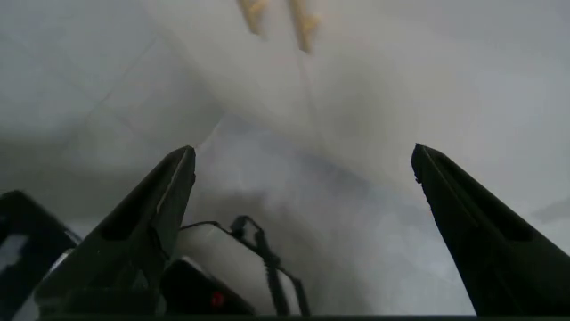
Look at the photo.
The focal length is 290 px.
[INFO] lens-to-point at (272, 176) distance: 94.0 cm.
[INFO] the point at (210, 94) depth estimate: 93.4 cm.
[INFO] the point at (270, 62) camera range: 52.7 cm.
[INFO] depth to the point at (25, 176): 62.1 cm.
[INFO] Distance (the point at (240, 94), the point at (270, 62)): 25.9 cm.
